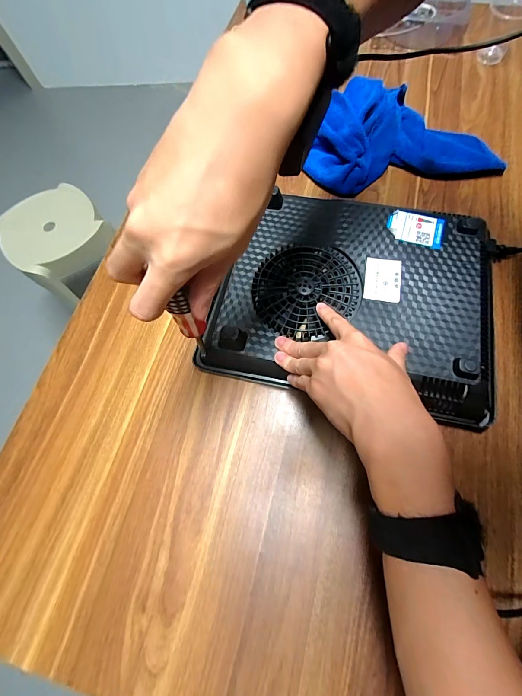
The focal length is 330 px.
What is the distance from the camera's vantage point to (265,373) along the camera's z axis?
1.264 feet

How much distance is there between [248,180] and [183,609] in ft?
1.249

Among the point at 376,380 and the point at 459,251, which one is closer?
the point at 376,380

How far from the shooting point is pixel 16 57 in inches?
73.57

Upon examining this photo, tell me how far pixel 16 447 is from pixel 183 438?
0.638 feet

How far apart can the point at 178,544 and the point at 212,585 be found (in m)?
0.050

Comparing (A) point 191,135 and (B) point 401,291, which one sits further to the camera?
(B) point 401,291

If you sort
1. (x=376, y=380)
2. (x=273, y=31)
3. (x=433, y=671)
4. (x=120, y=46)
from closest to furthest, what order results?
(x=273, y=31), (x=433, y=671), (x=376, y=380), (x=120, y=46)

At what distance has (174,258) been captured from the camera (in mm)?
178

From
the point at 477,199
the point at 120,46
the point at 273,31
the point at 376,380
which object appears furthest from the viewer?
the point at 120,46

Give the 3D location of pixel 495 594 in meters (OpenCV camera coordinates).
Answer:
(0.226, 0.231, 0.317)

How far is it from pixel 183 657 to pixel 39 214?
3.317 feet

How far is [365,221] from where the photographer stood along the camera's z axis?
39.8cm

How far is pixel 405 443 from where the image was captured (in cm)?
21.6

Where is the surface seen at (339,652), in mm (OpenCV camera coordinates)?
(73, 271, 312)

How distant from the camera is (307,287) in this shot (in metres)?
0.376

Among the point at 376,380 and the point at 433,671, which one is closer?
the point at 433,671

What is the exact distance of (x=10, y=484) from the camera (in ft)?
1.271

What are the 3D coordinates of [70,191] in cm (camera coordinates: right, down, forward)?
(-53.0, -45.0, 92.5)

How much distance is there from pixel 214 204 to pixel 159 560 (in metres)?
0.345

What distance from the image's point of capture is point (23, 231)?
2.884 feet

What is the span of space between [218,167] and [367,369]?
0.180 metres

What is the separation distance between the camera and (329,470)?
360 mm
